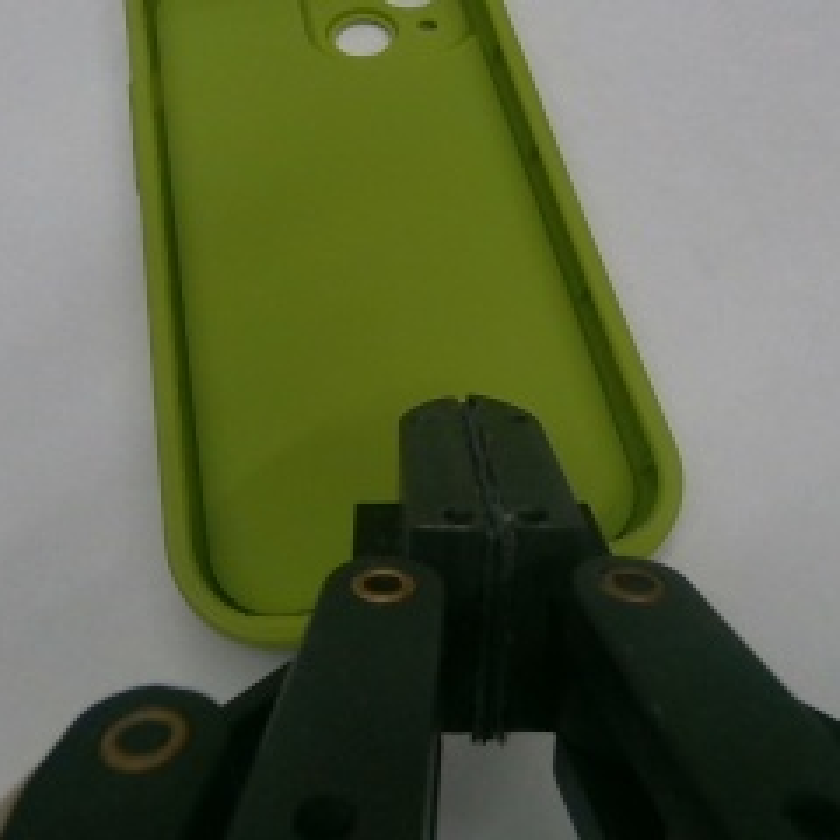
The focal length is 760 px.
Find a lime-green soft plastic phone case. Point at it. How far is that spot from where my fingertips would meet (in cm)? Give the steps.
Where the fingertips would meet: pixel (450, 470), depth ≈ 11.4 cm
Lime-green soft plastic phone case: pixel (376, 274), depth ≈ 13.8 cm
Ahead = object depth - fingertip depth = 13.8 - 11.4 = 2.4 cm
Right of the fingertips ≈ -1.1 cm
Down from the fingertips ≈ -3.4 cm
Total distance = √(ahead² + right² + down²) = √(2.4² + (-1.1)² + (-3.4)²) = 4.3 cm
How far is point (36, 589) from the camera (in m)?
0.117
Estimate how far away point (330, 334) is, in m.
0.133
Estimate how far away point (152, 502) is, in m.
0.122
